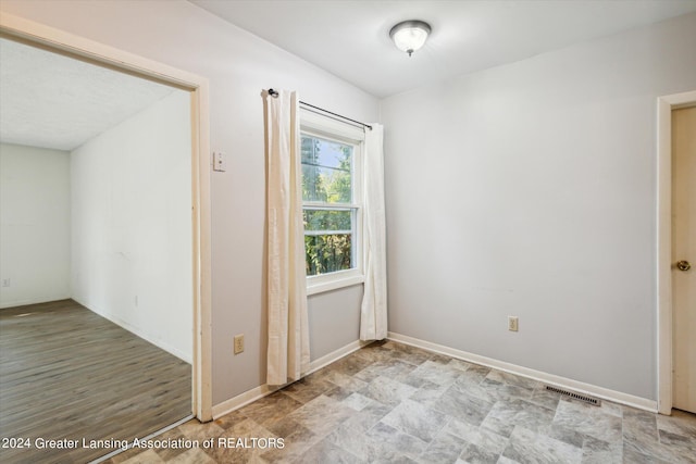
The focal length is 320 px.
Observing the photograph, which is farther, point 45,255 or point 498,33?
point 45,255

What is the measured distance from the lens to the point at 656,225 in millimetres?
2078

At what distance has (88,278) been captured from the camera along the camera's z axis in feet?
16.2

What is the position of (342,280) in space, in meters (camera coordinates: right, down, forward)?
(-0.06, 0.47, 3.02)

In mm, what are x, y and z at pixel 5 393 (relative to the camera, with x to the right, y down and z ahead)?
(-2574, 1219, 2389)

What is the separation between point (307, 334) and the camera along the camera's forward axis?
251cm

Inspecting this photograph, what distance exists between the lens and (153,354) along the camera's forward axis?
312 centimetres

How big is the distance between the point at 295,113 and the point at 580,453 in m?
2.77

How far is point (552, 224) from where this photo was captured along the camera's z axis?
8.05ft

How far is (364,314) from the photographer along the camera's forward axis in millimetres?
3148

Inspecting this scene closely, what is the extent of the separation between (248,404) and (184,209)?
1.78 meters

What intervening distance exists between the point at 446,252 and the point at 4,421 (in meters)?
3.44

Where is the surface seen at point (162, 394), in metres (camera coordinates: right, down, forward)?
(-1.39, 1.22, 2.38)

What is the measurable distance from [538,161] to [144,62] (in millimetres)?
2741

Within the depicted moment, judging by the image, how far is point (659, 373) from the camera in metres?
2.06

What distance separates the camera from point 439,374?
2617mm

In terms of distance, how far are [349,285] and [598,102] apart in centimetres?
243

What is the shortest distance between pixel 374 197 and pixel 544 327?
1.82 m

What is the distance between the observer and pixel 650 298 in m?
2.12

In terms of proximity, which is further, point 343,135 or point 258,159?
point 343,135

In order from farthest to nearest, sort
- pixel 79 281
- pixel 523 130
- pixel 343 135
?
1. pixel 79 281
2. pixel 343 135
3. pixel 523 130

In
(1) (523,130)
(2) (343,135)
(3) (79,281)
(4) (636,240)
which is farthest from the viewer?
(3) (79,281)

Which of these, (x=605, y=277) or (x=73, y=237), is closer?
(x=605, y=277)
